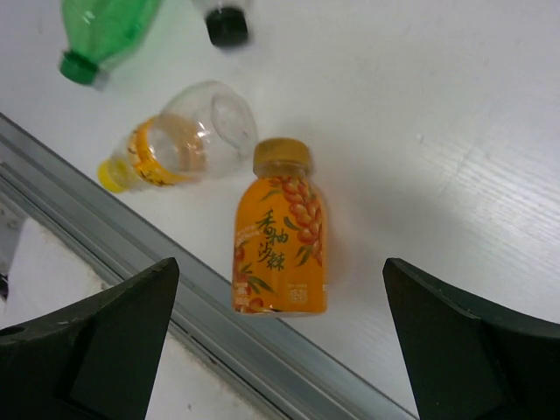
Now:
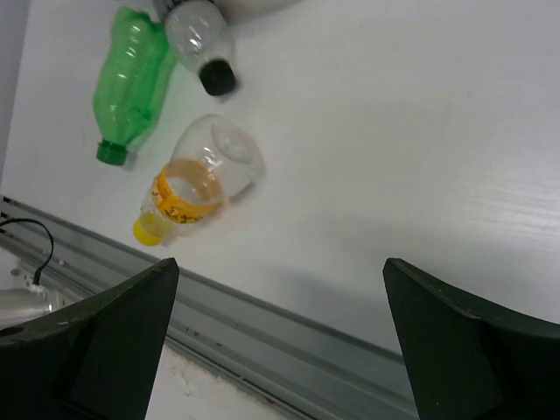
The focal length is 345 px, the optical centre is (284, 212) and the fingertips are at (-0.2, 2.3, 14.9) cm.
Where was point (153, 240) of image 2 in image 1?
[120, 189]
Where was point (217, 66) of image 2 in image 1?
[231, 20]
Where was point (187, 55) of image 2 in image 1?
out of view
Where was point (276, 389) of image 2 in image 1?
[219, 352]
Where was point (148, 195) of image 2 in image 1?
[122, 147]
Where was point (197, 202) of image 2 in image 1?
[177, 171]
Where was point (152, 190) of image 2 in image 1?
[129, 145]
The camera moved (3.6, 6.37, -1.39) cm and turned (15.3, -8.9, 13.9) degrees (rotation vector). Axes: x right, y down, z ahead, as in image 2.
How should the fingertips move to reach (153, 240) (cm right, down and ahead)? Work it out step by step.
Same point in image 1: (120, 189)
Lens distortion: small
Corrected for the turn = (120, 189) rotated by (-15.3, 8.9, -13.9) degrees = (188, 313)
Parallax in y = 313 - 240 = 73 px
Pixels from centre = 313 - 212 = 101 px
Depth = (focal length * move down - pixels from centre * move ahead) / parallax = (345 * 6.37 - 101 * (-1.39)) / 73 = (2197.65 - (-140.39)) / 73 = 2338.04 / 73 = 32.0 cm
Right of the camera = (x - centre x) * depth / focal length = (153 - 284) * 32.0 / 345 = -12.2 cm
Down from the camera = (y - centre y) * depth / focal length = (240 - 212) * 32.0 / 345 = 2.6 cm
Offset = (right, down, depth) - fingertips = (-12.2, 2.6, 32.0) - (-0.2, 2.3, 14.9) = (-12.0, 0.3, 17.1) cm
Between the fingers? no
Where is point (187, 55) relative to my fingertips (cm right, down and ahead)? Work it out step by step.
Same point in image 1: out of view, so can't triangulate
Depth ~ 30.7 cm
Right of the camera = (x - centre x) * depth / focal length = (187 - 284) * 30.7 / 345 = -8.6 cm
Down from the camera = (y - centre y) * depth / focal length = (55 - 212) * 30.7 / 345 = -14.0 cm
Offset = (right, down, depth) - fingertips = (-8.6, -14.0, 30.7) - (-0.2, 2.3, 14.9) = (-8.4, -16.3, 15.8) cm
Between the fingers? no
